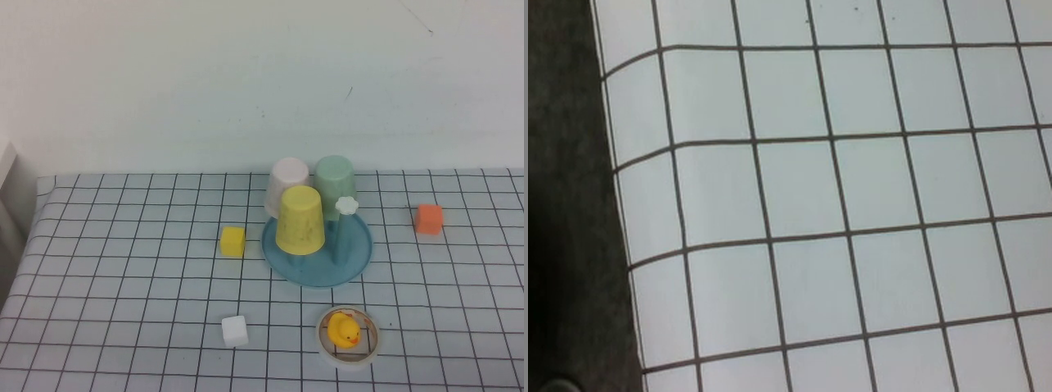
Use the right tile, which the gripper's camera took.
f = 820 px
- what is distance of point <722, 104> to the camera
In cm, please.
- 39.3cm.
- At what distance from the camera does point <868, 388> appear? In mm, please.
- 378mm.
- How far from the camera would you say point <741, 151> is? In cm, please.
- 39.0cm.
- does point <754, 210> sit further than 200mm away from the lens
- Yes.
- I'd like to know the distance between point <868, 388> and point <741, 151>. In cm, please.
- 12.5cm.
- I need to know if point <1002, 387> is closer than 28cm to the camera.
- No.
